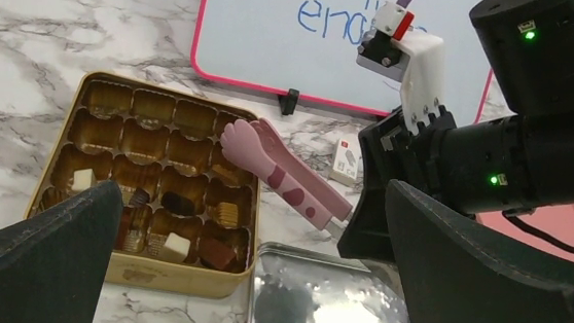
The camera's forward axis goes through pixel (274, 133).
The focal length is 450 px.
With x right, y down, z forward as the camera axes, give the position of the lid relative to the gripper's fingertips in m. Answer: [0.060, 0.157, 0.274]
